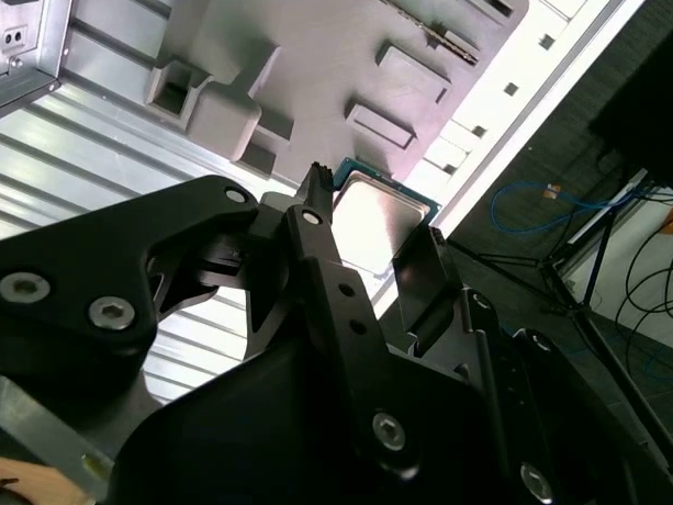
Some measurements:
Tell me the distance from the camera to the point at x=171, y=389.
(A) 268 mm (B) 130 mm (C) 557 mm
C
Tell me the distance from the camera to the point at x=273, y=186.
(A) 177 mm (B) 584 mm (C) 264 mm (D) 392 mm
D
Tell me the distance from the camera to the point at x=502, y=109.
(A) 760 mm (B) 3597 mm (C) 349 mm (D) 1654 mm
C
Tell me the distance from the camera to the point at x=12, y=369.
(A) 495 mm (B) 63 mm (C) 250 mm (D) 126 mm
B
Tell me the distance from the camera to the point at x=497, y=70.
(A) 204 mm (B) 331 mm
B
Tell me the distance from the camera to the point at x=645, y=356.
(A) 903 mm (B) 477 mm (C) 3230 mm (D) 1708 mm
D
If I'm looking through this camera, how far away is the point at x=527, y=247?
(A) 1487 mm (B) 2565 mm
A
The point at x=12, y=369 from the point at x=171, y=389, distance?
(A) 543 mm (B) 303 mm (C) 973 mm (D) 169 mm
A
